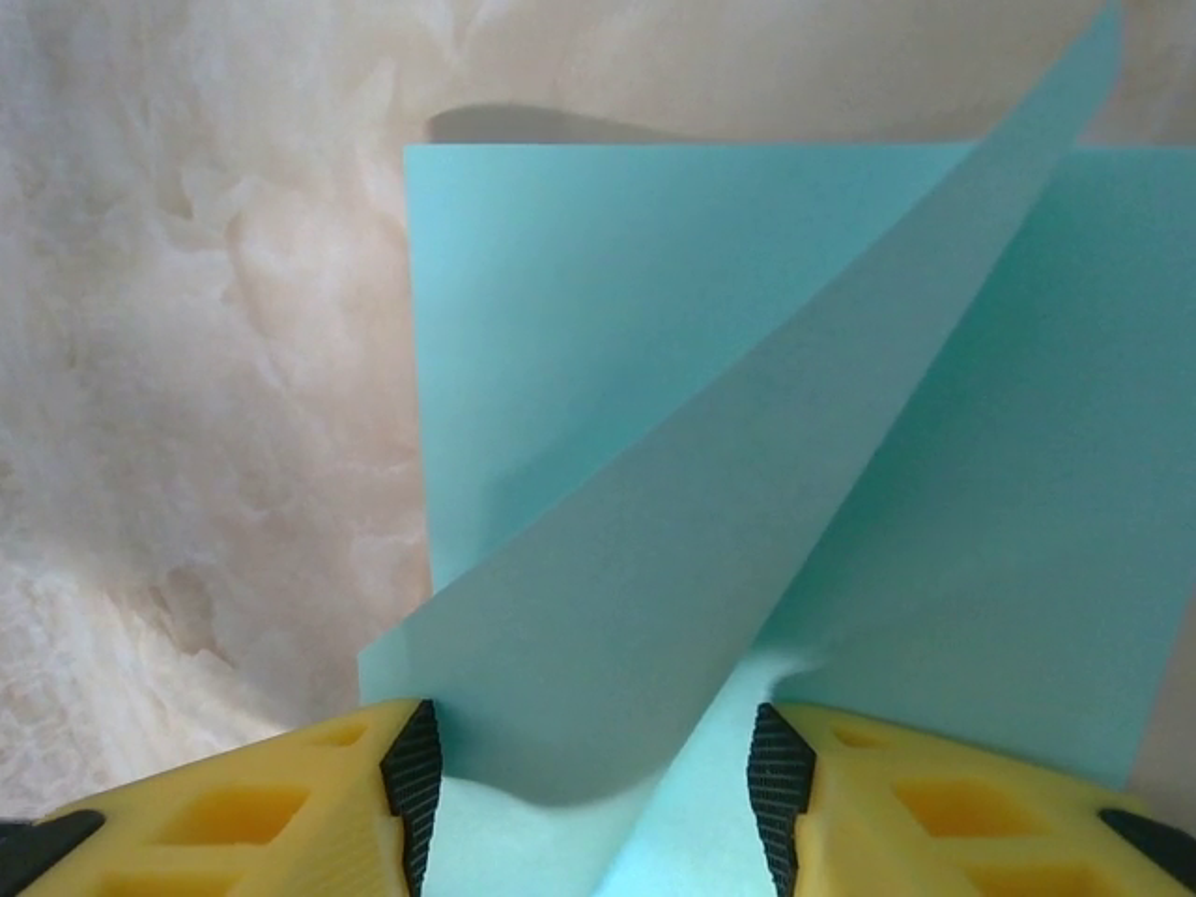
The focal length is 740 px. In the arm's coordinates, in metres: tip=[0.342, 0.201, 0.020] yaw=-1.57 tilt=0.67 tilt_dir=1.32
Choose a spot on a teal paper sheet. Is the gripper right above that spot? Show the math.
Teal paper sheet: pixel (675, 344)
Going straight down, the gripper lands at: (603, 734)
Gap right in the picture ≈ 0.002 m
Gap up in the picture ≈ 0.048 m
Picture right, in the arm's axes = (cos(yaw), sin(yaw)) = (cos(-1.57), sin(-1.57)) = (0.001, -1.000)
Picture up, in the arm's axes = (-sin(yaw), cos(yaw)) = (1.000, 0.001)
Move = gap right × picture right + gap up × picture up = 0.002 × (0.001, -1.000) + 0.048 × (1.000, 0.001) = (0.048, -0.002) m
New position = tip + move = (0.342, 0.201) + (0.048, -0.002) = (0.390, 0.199) m
Distance to move = √(0.048² + (-0.002)²) = 0.048 m
Lined up (within 0.02 m)? 0.048 ≥ 0.02, so no
